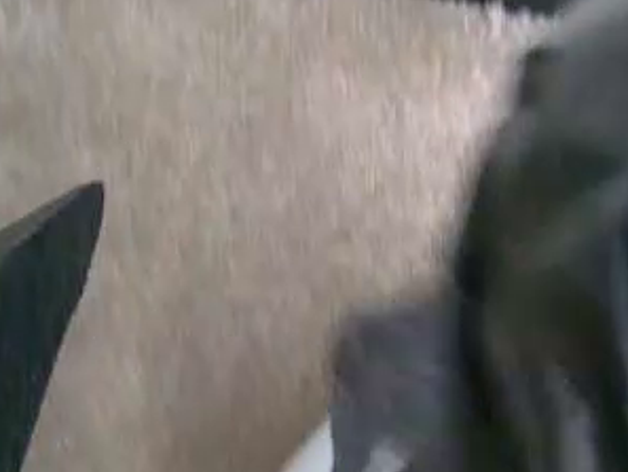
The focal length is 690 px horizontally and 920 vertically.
Q: How far would I have to move to get from the spot at pixel column 26, row 189 to the spot at pixel column 24, row 32 in a straight line?
A. 8 centimetres
B. 14 centimetres
C. 48 centimetres
D. 26 centimetres
A: A
Q: How far would I have to move to get from the spot at pixel column 189, row 360 to the spot at pixel column 189, row 449 in a straight line?
A. 2 centimetres
B. 4 centimetres
C. 17 centimetres
D. 8 centimetres
A: B
Q: How far would I have to move to get from the spot at pixel column 72, row 111 to the spot at pixel column 269, row 189 in a straight line?
A. 21 centimetres
B. 13 centimetres
C. 5 centimetres
D. 8 centimetres
A: B
Q: Depth estimate for the spot at pixel column 269, row 189, please.
A. 45 centimetres
B. 86 centimetres
A: A
Q: Can you tell if the spot at pixel column 24, row 32 is more than 27 centimetres away from the camera?
A. No
B. Yes
A: B
Q: Say the depth of the spot at pixel column 189, row 360.
A. 23 centimetres
B. 38 centimetres
A: B
Q: Camera distance of the spot at pixel column 189, row 449?
A. 22 centimetres
B. 13 centimetres
C. 37 centimetres
D. 8 centimetres
A: C
Q: Depth of the spot at pixel column 72, row 111 from the viewer?
A. 40 centimetres
B. 75 centimetres
A: A
